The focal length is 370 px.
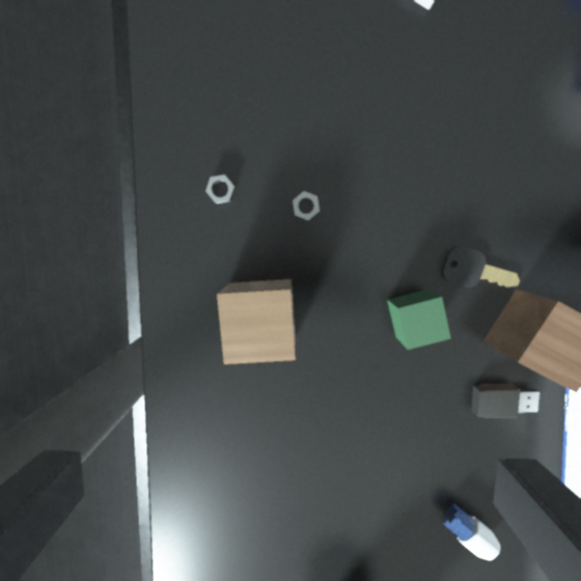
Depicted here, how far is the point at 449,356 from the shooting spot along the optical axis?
0.212 m

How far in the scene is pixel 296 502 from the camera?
229 mm

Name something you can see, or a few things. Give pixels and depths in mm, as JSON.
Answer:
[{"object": "cube", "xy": [419, 319], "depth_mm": 186}, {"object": "USB stick", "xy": [503, 400], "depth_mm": 207}, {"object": "block", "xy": [541, 337], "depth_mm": 175}, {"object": "nut", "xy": [312, 199], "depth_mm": 192}, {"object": "plug", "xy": [471, 532], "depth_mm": 217}, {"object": "key", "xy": [473, 269], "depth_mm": 200}]

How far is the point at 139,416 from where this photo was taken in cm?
90.1

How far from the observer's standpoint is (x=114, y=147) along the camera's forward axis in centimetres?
77.6

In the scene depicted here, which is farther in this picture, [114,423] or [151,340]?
[114,423]

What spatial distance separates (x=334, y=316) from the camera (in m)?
0.209

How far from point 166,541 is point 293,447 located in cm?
10.3

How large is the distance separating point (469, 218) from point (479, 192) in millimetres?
14

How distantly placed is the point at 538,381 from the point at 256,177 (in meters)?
0.196

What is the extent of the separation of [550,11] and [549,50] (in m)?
0.017

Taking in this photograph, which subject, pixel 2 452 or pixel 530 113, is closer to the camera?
pixel 530 113

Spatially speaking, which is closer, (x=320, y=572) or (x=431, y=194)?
(x=431, y=194)

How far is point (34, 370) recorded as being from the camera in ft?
1.809

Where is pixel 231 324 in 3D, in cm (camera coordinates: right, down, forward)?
(-2.8, 1.6, 17.6)

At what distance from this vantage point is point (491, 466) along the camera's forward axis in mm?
224

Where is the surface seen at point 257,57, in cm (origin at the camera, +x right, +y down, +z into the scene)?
(-1.6, -11.7, 18.7)

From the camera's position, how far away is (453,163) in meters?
0.195
